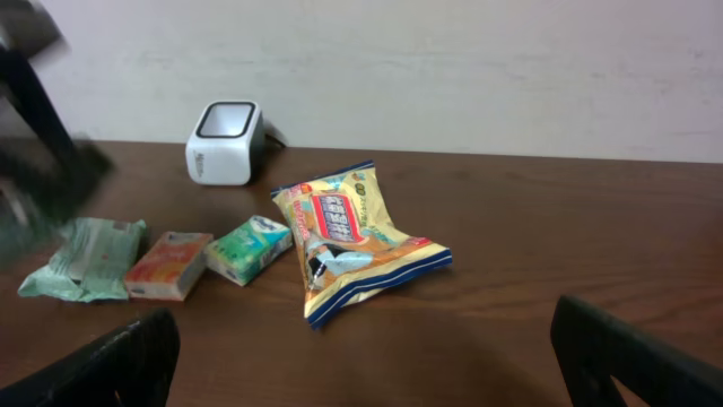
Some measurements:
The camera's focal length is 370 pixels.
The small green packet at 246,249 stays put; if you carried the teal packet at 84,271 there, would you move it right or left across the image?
right
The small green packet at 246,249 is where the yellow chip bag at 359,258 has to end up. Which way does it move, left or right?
left
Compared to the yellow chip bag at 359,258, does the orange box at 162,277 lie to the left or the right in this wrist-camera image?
left
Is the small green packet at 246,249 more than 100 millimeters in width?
no
